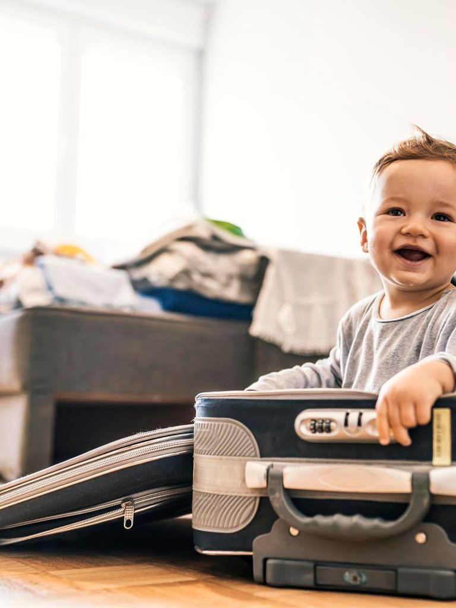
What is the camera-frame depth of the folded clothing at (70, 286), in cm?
187.1
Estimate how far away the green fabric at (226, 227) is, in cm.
223.8
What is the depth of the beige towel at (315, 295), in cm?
209.2
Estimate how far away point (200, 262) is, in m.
2.018
